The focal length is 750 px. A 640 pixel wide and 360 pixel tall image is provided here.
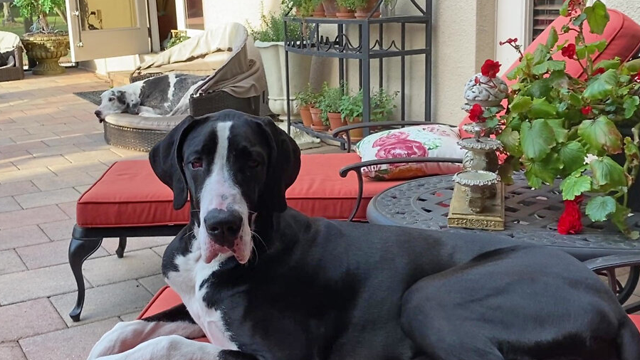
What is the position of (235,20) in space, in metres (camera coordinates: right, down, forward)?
(-0.95, -1.78, 8.34)

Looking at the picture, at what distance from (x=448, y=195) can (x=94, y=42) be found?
317 inches

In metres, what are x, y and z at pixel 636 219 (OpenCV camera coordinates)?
(0.94, 0.12, 2.26)

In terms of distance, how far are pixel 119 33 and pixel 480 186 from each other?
8.56m

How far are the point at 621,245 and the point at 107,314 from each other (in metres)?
2.07

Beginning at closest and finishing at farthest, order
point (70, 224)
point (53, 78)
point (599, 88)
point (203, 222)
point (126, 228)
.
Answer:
point (203, 222), point (599, 88), point (126, 228), point (70, 224), point (53, 78)

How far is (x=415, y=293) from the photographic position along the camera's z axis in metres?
1.75

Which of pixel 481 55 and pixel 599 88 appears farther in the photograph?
pixel 481 55

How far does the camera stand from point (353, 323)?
1.81 metres

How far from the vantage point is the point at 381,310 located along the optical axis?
1.81m

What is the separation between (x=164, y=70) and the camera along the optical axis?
7530 mm

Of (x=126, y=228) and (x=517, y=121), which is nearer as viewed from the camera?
(x=517, y=121)

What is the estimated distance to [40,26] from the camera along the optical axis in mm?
11943

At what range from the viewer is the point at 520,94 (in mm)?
2343

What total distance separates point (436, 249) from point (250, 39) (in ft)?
19.5

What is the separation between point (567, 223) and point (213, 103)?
4.47m

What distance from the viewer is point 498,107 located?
2314mm

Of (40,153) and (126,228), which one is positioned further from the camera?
(40,153)

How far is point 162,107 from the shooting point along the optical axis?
6931 mm

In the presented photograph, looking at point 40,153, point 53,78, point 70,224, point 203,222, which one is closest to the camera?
point 203,222

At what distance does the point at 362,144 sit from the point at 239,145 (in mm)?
1820

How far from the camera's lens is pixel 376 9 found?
5236mm

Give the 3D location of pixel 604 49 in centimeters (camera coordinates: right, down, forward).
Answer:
(100, -46, 264)
